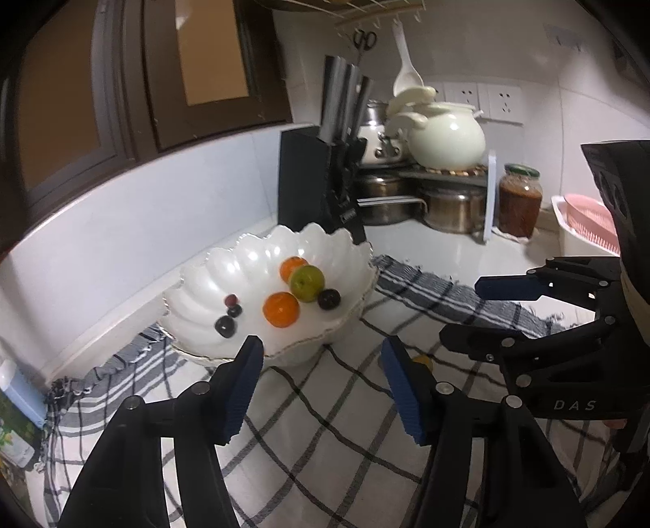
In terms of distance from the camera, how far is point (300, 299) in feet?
1.069

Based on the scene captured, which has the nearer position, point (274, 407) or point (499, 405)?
point (499, 405)

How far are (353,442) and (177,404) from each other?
0.168 m

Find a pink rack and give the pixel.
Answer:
(588, 219)

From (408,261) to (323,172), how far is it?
0.201 m

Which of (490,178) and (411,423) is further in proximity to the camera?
(490,178)

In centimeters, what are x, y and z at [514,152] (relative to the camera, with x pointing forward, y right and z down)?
(39.9, 44.6, -28.6)

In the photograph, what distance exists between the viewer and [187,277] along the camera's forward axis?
342 mm

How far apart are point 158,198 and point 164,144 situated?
0.413 ft

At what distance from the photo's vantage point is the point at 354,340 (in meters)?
0.278

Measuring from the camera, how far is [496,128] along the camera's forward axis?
1.304 ft

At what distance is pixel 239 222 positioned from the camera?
475 mm

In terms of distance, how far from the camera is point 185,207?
377mm

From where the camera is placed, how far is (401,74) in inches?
15.15

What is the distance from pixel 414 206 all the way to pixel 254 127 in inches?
16.39

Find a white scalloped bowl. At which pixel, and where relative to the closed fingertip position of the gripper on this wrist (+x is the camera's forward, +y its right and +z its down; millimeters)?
(211, 280), offset (243, -176, -29)

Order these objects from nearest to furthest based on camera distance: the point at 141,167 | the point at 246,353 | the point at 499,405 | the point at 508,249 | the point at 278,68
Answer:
the point at 499,405 < the point at 246,353 < the point at 141,167 < the point at 508,249 < the point at 278,68

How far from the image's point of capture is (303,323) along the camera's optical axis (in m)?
0.306

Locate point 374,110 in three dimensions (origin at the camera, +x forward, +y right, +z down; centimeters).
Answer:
(42.3, 10.6, -33.9)
